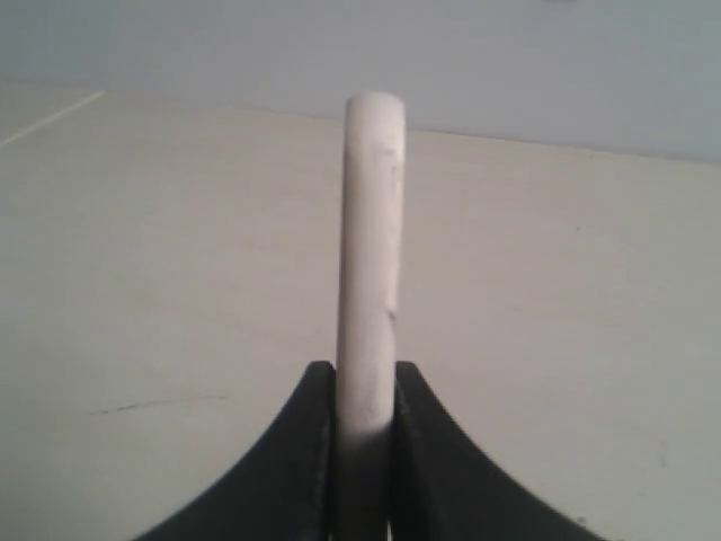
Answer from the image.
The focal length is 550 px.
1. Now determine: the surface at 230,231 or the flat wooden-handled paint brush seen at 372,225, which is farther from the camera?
The surface at 230,231
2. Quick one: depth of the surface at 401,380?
10.5 cm
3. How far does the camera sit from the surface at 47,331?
33.8 cm
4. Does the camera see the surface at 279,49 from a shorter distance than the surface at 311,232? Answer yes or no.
No
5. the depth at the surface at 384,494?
9.4 cm
